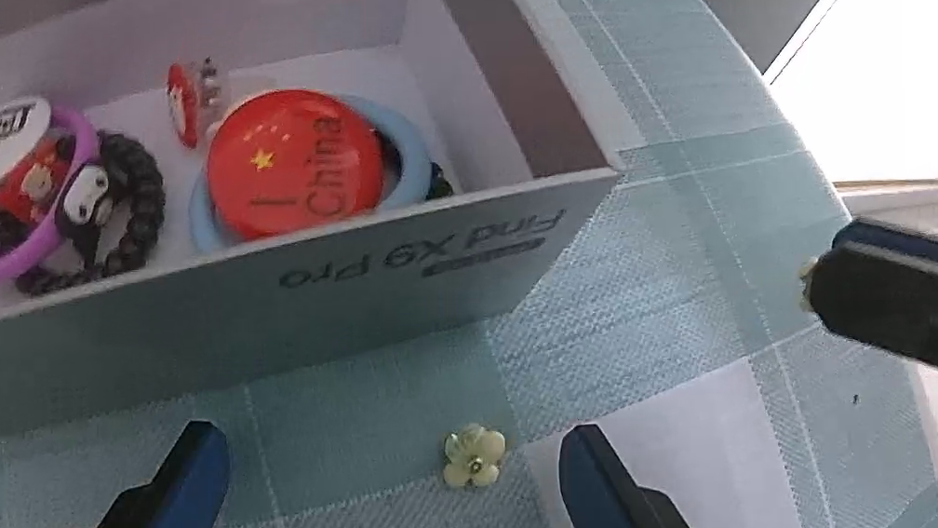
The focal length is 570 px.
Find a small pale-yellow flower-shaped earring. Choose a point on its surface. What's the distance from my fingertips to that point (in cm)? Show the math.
Where the fingertips would meet: pixel (390, 441), depth ≈ 13.1 cm
Small pale-yellow flower-shaped earring: pixel (474, 454), depth ≈ 12.2 cm
Forward = object depth - fingertip depth = 12.2 - 13.1 = -0.9 cm
Right of the fingertips ≈ 1.8 cm
Down from the fingertips ≈ 0.1 cm
Distance = √(forward² + right² + down²) = √((-0.9)² + 1.8² + 0.1²) = 2.0 cm
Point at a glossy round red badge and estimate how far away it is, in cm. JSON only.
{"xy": [290, 166], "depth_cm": 13.0}
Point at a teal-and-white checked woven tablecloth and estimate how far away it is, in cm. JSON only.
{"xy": [625, 236], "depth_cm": 15.2}
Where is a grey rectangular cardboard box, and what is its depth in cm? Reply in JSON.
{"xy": [207, 338], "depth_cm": 9.5}
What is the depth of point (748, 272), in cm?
15.1
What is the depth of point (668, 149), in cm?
16.5
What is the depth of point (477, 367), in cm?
13.5
